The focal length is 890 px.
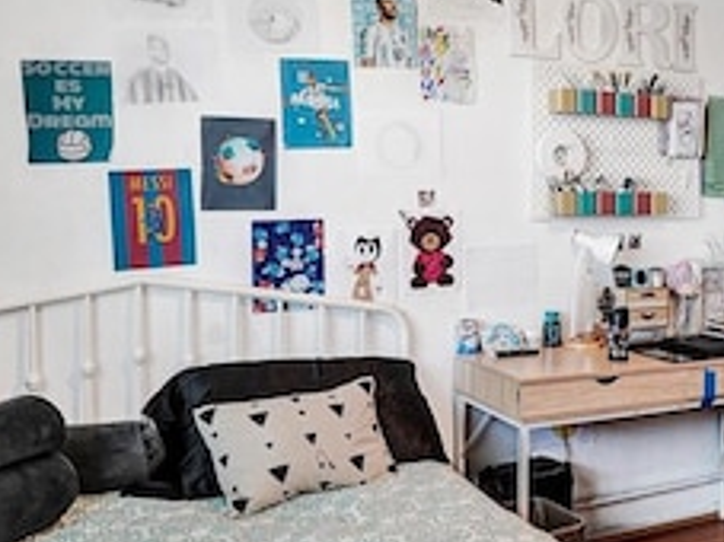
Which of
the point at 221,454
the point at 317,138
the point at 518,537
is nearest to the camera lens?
the point at 518,537

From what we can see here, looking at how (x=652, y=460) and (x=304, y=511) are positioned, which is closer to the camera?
(x=304, y=511)

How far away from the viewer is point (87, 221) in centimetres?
263

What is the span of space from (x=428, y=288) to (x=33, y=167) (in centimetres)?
116

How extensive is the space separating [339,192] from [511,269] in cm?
65

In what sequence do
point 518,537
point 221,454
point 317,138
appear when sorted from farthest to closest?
1. point 317,138
2. point 221,454
3. point 518,537

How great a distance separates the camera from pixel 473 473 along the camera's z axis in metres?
3.02

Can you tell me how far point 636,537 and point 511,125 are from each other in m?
1.56

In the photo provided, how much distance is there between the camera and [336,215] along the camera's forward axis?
282 cm

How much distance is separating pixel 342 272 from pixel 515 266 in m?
0.59

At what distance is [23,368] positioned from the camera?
261 centimetres

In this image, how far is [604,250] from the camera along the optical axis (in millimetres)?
2999

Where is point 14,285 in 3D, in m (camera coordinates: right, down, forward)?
(-0.86, 0.02, 2.59)

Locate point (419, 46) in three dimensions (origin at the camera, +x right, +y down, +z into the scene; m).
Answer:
(0.20, -0.73, 2.85)

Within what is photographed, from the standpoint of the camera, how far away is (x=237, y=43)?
8.89 ft

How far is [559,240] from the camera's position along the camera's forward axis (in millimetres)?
3056

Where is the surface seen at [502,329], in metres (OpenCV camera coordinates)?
(0.49, 0.20, 2.98)

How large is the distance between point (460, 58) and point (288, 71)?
0.56m

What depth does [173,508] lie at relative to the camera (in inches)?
89.4

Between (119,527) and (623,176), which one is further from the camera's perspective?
(623,176)

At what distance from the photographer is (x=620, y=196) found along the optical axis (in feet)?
9.95

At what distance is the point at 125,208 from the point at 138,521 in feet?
2.87
